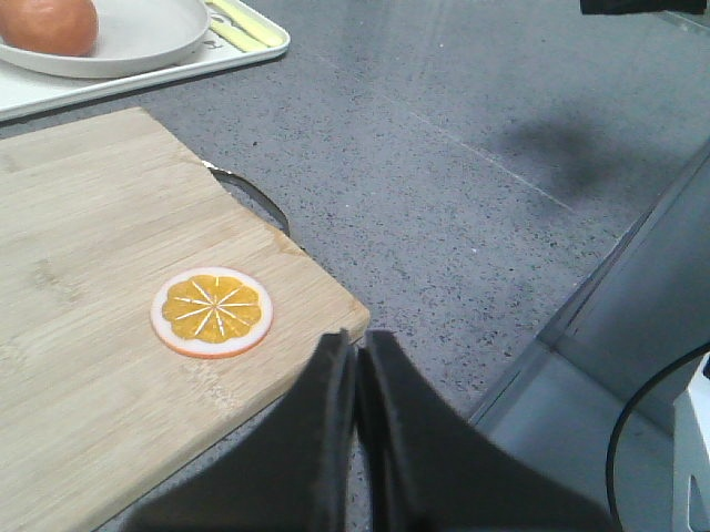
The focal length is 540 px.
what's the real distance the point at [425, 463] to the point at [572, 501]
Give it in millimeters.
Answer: 18mm.
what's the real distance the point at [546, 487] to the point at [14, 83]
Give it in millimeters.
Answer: 472mm.
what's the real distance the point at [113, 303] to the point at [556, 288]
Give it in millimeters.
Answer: 270mm.
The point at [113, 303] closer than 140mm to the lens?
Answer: No.
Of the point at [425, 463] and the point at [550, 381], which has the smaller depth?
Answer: The point at [425, 463].
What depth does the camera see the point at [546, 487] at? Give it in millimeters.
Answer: 65mm.
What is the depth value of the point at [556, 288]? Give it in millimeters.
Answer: 363mm.
